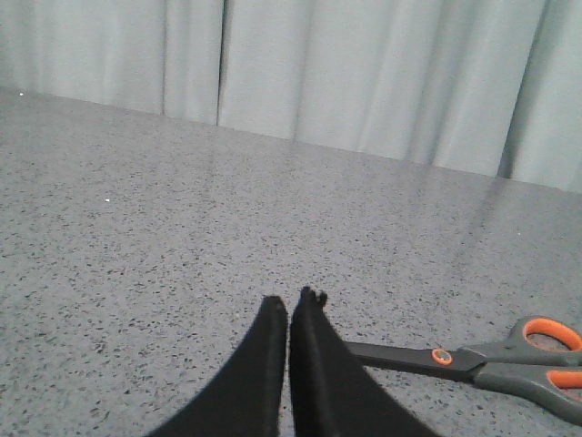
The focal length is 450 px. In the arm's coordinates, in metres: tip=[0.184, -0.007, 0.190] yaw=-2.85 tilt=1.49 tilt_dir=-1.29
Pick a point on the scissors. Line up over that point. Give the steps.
Scissors: at (512, 366)
Going straight down, the gripper lands: below the picture
Gap right in the picture: about 0.138 m
Gap up in the picture: about 0.092 m
Picture right, in the arm's axes = (cos(yaw), sin(yaw)) = (cos(-2.85), sin(-2.85)) = (-0.958, -0.287)
Picture up, in the arm's axes = (-sin(yaw), cos(yaw)) = (0.287, -0.958)
Move = gap right * picture right + gap up * picture up = 0.138 * (-0.958, -0.287) + 0.092 * (0.287, -0.958) = (-0.106, -0.128) m
New position = tip + move = (0.184, -0.007) + (-0.106, -0.128) = (0.078, -0.135) m
Distance to move = sqrt((-0.106)^2 + (-0.128)^2) = 0.166 m
Already lined up (within 0.02 m)? 0.166 >= 0.02, so no
